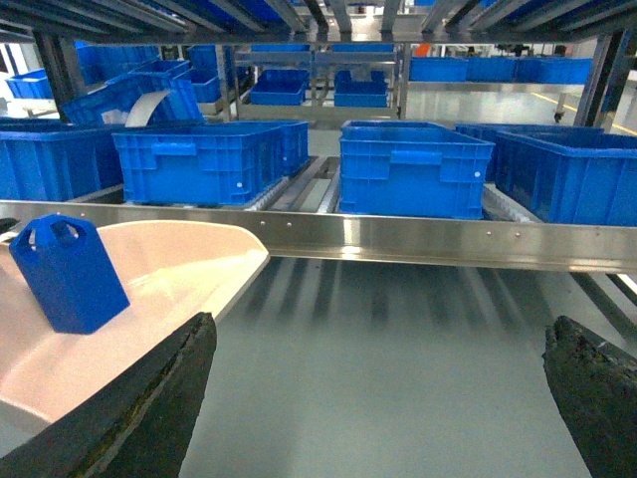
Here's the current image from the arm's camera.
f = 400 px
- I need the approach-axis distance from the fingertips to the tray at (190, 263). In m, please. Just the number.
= 0.261
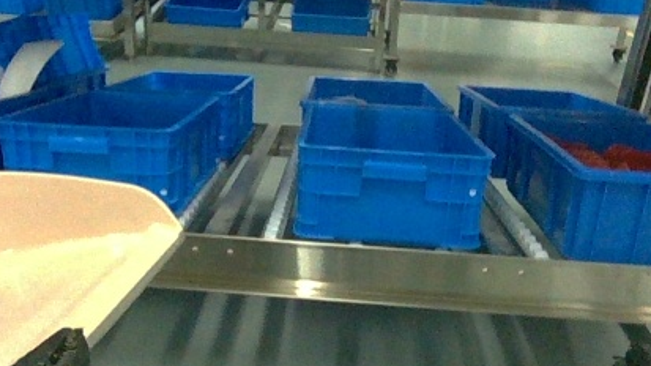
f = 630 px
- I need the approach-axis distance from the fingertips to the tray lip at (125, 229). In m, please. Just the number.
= 0.260
